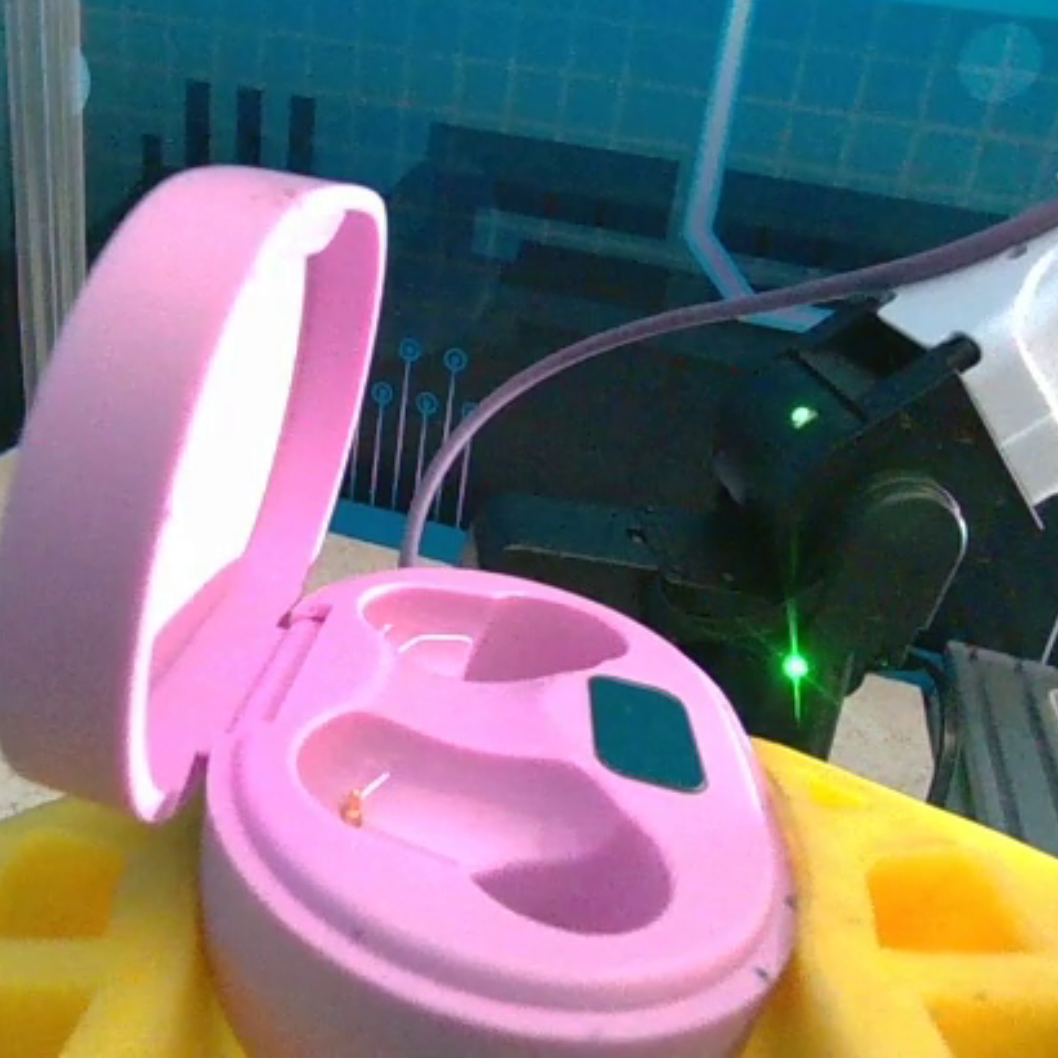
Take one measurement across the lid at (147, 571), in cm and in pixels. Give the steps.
Real size ~ 3.9 cm
Opposite edges: (84, 795), (263, 170)
Apparent size = sqrt((263 - 84)**2 + (795 - 170)**2) = 650 px
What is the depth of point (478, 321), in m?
0.729
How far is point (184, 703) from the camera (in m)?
0.072
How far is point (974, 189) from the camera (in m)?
0.602
